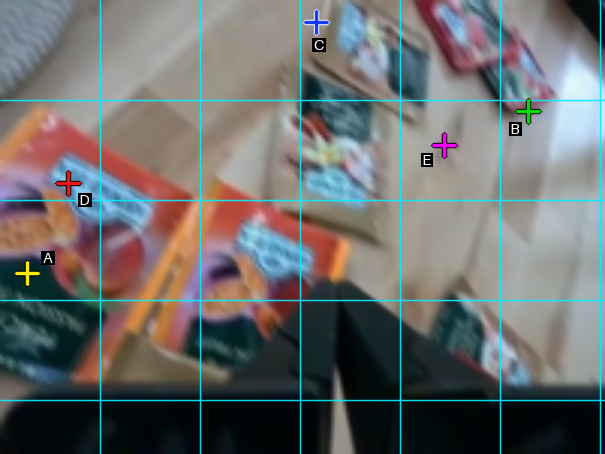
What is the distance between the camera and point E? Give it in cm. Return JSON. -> {"result_cm": 24.4}
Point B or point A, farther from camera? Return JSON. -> {"result": "point B"}
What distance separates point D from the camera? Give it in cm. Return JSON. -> {"result_cm": 13.2}
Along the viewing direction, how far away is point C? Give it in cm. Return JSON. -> {"result_cm": 21.9}
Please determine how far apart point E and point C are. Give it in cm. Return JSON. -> {"result_cm": 10.1}
